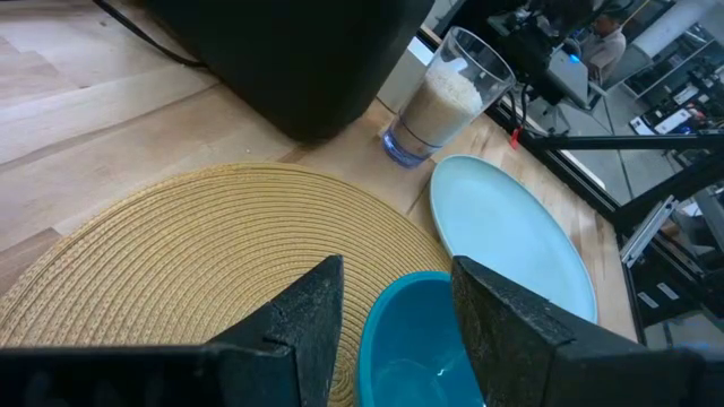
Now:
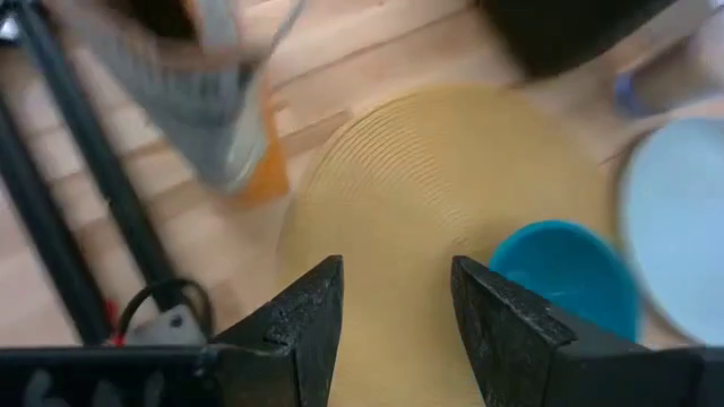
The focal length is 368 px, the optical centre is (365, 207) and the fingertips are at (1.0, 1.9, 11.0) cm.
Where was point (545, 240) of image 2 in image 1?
[406, 299]
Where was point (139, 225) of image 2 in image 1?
out of view
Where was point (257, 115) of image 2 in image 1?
out of view
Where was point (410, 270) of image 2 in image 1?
out of view
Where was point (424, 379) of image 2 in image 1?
out of view
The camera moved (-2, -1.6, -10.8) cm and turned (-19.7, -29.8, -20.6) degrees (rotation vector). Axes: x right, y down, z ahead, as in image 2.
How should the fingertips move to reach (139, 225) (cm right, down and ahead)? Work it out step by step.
In image 1: out of view, so can't triangulate
Depth ≈ 29.4 cm
Right of the camera ≈ -18.2 cm
Down from the camera ≈ 1.5 cm
Offset = (right, down, depth) - fingertips = (-18.2, 1.5, 29.4) - (1.0, 1.9, 11.0) = (-19.2, -0.4, 18.4) cm
Between the fingers? no
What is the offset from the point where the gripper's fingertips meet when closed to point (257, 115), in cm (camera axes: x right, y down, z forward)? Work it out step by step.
In image 1: out of view, so can't triangulate
Depth ≈ 18.1 cm
Right of the camera = (x - centre x) · depth / focal length = (257 - 365) · 18.1 / 368 = -5.3 cm
Down from the camera = (y - centre y) · depth / focal length = (115 - 207) · 18.1 / 368 = -4.5 cm
Offset = (right, down, depth) - fingertips = (-5.3, -4.5, 18.1) - (1.0, 1.9, 11.0) = (-6.3, -6.4, 7.1) cm
Between the fingers? no
